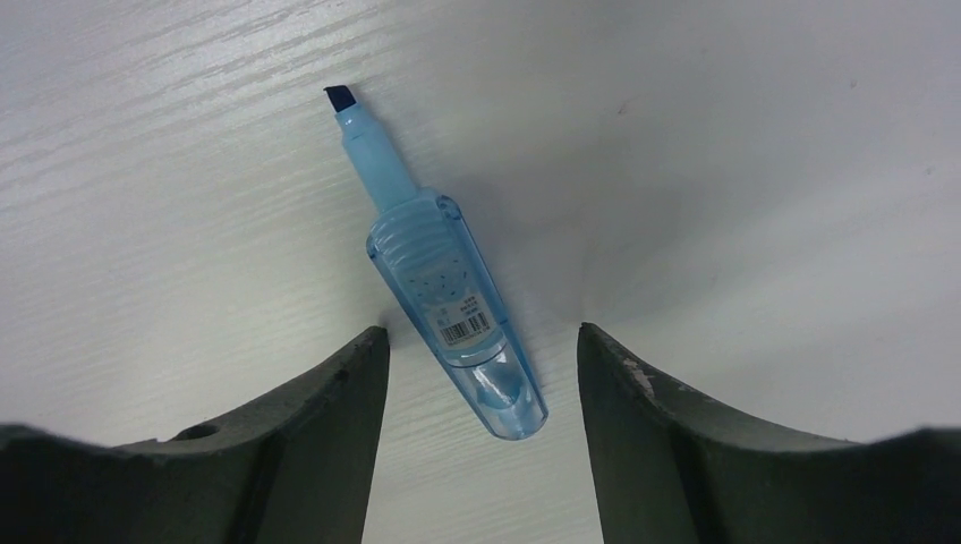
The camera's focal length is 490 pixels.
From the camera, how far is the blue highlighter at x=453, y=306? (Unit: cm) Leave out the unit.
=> 13.3
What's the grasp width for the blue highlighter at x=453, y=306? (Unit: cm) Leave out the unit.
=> 2.6
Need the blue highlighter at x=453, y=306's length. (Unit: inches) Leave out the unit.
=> 4.5
